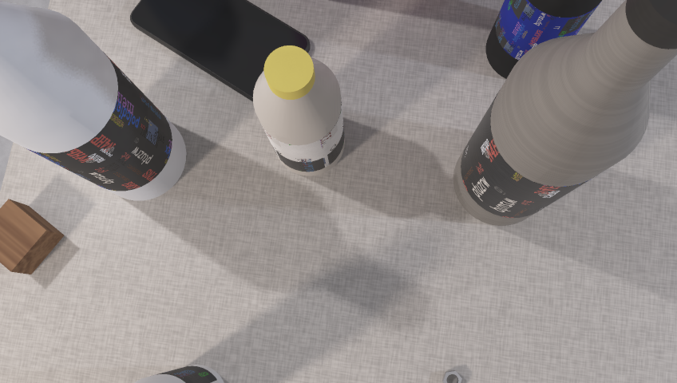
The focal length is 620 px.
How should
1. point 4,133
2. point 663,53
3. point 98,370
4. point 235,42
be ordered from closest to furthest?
point 663,53 → point 4,133 → point 98,370 → point 235,42

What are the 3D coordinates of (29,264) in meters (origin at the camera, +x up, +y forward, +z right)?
(-0.059, 0.494, -0.248)

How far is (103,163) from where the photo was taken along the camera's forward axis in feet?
1.335

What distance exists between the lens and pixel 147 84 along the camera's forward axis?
1.762ft

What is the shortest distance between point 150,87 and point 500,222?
318 mm

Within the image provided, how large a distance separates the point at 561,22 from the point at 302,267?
0.871ft

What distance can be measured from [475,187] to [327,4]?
0.728 ft

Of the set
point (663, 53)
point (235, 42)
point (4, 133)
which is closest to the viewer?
point (663, 53)

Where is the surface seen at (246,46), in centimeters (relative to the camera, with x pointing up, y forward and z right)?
(12.5, 53.2, -8.0)

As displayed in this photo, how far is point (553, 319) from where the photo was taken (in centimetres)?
48.4

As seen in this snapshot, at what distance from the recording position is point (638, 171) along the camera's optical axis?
0.506 meters

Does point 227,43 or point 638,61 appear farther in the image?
point 227,43

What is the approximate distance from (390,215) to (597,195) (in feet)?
0.556

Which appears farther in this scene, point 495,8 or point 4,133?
point 495,8

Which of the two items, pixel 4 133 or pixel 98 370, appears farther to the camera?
pixel 98 370

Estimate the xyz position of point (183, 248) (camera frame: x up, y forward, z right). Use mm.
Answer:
(-47, 506, -128)

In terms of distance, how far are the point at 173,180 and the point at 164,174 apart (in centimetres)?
2.4

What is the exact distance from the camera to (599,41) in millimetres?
256

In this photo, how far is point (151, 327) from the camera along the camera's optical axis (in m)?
0.494

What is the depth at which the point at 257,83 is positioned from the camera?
1.359ft

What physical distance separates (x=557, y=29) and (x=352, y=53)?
0.581 ft

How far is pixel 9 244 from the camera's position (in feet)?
1.579

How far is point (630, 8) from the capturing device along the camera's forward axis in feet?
0.746
